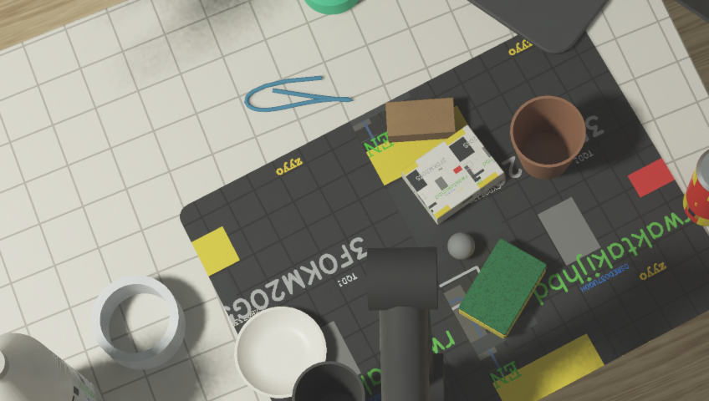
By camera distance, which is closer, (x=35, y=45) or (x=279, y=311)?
(x=279, y=311)

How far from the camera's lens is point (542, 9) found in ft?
6.61

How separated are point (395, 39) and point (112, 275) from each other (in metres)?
0.42

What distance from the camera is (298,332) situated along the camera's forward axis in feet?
6.36

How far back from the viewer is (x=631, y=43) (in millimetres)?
2007

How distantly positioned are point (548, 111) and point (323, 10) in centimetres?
29.1

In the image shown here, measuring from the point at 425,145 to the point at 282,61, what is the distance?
0.19 metres

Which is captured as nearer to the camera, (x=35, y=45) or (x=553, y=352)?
(x=553, y=352)

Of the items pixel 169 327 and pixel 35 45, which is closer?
pixel 169 327

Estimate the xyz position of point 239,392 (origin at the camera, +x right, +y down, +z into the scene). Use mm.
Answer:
(-125, 208, 1931)

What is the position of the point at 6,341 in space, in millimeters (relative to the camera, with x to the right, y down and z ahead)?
(-333, 135, 1700)

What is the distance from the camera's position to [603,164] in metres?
1.97

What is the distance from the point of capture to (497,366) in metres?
1.92

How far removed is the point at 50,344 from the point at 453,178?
480 mm

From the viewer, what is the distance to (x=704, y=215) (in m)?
1.90

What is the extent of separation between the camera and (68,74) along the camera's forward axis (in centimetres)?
204.5

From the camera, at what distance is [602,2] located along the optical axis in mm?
2010

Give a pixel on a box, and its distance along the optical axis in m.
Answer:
(420, 119), 1.972 m
